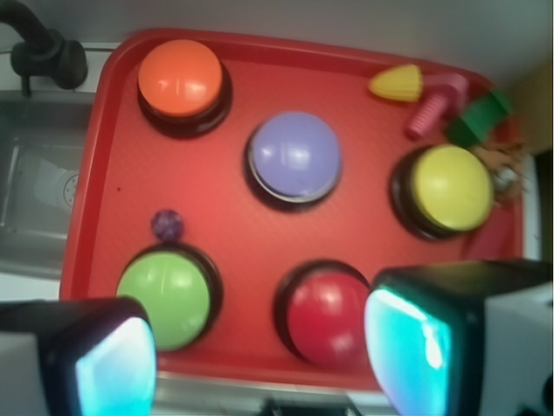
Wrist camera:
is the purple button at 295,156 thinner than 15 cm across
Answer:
Yes.
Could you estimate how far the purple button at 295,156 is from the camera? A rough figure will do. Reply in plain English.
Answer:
From where the picture was taken, the purple button at 295,156 is about 22 cm away.
